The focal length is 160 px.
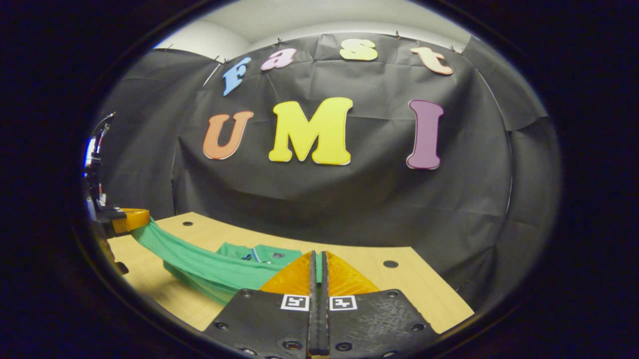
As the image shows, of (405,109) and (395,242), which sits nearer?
(405,109)

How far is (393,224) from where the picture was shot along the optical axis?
1.863 ft

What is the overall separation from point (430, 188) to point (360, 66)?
69.4 centimetres

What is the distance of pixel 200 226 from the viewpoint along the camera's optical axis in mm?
560

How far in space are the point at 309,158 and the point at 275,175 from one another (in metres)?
0.167

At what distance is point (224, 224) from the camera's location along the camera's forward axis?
0.652 m

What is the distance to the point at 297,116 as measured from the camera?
2.025 feet

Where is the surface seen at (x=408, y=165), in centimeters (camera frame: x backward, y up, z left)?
(-51.8, 7.7, -31.8)

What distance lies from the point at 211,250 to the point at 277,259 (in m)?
0.243

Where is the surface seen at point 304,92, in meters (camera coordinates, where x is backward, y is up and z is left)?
(-0.606, 0.467, 0.075)

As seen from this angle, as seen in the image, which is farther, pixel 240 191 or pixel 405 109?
pixel 240 191

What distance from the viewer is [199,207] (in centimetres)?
71.9

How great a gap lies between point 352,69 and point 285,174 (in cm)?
64.3

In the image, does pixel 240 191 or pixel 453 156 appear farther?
pixel 240 191

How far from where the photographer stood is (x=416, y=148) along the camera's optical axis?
0.497m

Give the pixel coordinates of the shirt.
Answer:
(209,264)

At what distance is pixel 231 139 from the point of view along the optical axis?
678 millimetres

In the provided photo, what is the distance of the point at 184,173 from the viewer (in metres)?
0.709
